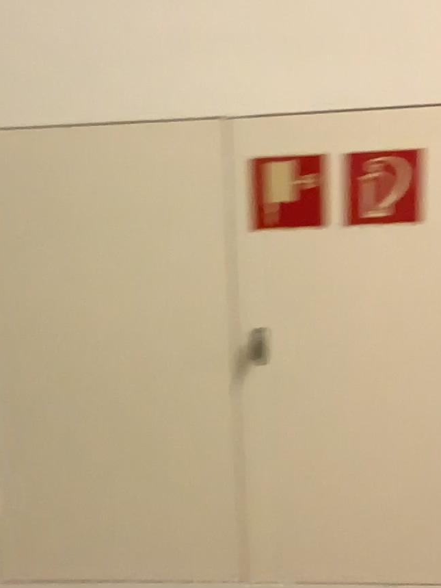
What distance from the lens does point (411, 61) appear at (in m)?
2.04

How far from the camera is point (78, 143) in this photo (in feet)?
6.82

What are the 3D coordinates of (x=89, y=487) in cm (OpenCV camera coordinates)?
(-27, 40, 227)

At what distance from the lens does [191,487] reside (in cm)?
227

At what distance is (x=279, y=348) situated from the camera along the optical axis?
219 centimetres

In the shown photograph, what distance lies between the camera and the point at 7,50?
6.67 ft

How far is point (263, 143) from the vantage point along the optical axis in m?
2.08

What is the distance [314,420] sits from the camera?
2229 mm

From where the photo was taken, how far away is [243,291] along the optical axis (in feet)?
7.07

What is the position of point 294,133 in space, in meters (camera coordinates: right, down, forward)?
(0.14, -0.30, 2.08)

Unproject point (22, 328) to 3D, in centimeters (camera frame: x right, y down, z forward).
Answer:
(-40, 7, 217)

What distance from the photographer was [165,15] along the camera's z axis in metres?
2.02
